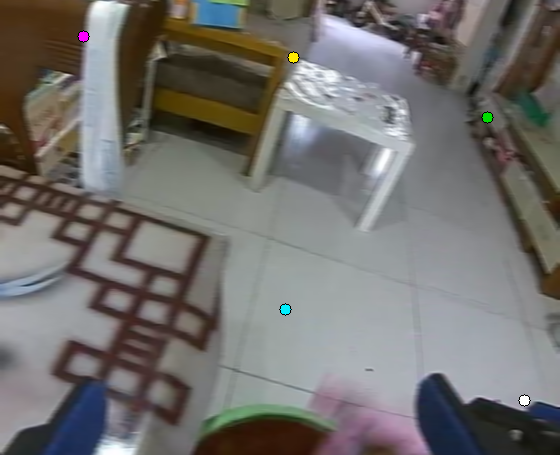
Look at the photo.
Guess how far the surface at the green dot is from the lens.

about 10.4 ft

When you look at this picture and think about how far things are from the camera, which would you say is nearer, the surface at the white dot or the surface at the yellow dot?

the surface at the white dot

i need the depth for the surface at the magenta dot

about 1.3 ft

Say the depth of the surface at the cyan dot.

about 4.7 ft

